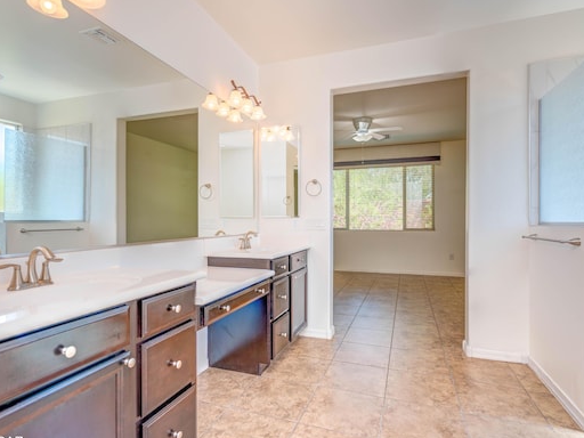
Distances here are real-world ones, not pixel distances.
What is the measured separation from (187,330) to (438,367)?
75.9 inches

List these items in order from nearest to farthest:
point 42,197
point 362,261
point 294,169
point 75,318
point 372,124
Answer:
point 75,318 < point 42,197 < point 294,169 < point 372,124 < point 362,261

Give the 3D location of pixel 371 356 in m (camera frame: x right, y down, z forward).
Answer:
(0.63, 1.10, 2.55)

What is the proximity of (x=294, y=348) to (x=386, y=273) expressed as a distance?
4.16 m

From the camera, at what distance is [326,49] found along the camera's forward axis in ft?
9.34

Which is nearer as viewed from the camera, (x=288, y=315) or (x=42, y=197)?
(x=42, y=197)

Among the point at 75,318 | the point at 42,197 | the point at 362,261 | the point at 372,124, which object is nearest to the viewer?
the point at 75,318

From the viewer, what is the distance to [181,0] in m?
2.10

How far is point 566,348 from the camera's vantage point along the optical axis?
1.89 meters

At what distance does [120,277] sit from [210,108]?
154cm

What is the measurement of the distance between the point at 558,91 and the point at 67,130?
9.70 feet

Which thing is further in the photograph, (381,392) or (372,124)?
(372,124)

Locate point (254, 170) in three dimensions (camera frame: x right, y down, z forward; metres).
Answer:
(-0.36, -0.47, 3.09)

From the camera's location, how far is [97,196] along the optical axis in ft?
5.05

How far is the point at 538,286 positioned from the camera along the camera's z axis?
229 cm

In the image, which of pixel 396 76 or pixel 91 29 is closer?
pixel 91 29

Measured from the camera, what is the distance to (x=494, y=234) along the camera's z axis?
2526 mm

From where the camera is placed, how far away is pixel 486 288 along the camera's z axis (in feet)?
8.37

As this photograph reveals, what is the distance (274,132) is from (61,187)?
2.04 metres

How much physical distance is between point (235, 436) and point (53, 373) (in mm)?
1082

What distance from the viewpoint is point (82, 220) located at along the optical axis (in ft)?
4.79

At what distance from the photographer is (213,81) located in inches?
97.1

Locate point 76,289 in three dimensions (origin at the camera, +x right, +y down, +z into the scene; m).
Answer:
(-0.79, 0.26, 1.15)
